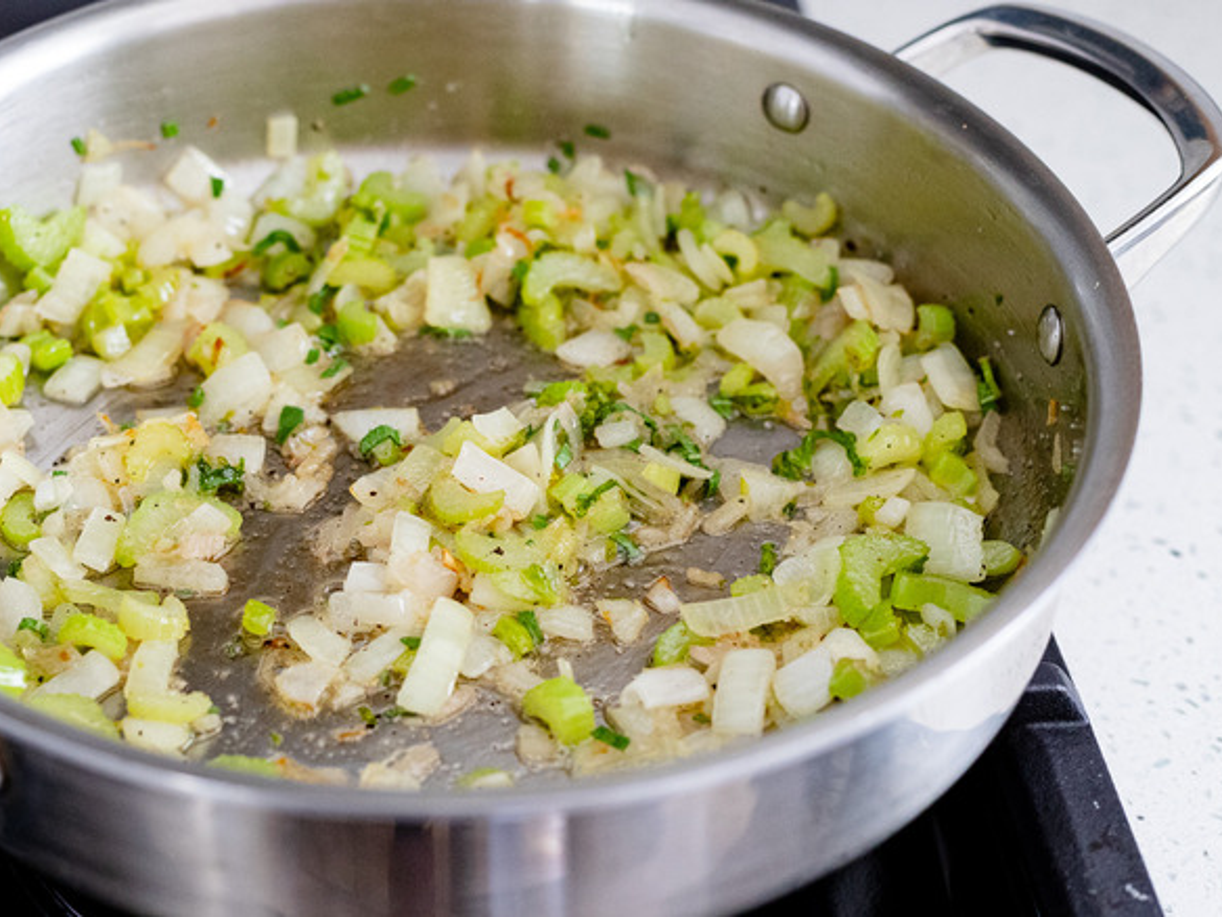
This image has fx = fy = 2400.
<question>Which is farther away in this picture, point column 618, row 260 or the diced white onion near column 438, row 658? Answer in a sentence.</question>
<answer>In this photo, of point column 618, row 260 and the diced white onion near column 438, row 658, the more distant one is point column 618, row 260.</answer>
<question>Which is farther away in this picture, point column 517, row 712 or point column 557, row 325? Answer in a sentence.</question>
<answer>In this photo, of point column 517, row 712 and point column 557, row 325, the more distant one is point column 557, row 325.</answer>
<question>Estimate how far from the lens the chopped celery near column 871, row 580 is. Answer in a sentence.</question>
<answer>The chopped celery near column 871, row 580 lies at roughly 463 millimetres from the camera.</answer>
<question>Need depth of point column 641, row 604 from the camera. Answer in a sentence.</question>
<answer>Seen from the camera, point column 641, row 604 lies at a depth of 470 millimetres.</answer>
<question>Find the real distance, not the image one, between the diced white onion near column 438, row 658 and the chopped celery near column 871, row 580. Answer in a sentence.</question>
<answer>Taking depth into account, the diced white onion near column 438, row 658 and the chopped celery near column 871, row 580 are 86 millimetres apart.</answer>
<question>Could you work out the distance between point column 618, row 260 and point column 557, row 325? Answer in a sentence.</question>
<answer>A straight line from point column 618, row 260 to point column 557, row 325 would be 24 millimetres long.</answer>
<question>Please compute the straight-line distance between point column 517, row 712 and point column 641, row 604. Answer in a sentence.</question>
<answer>The actual distance between point column 517, row 712 and point column 641, row 604 is close to 38 millimetres.</answer>
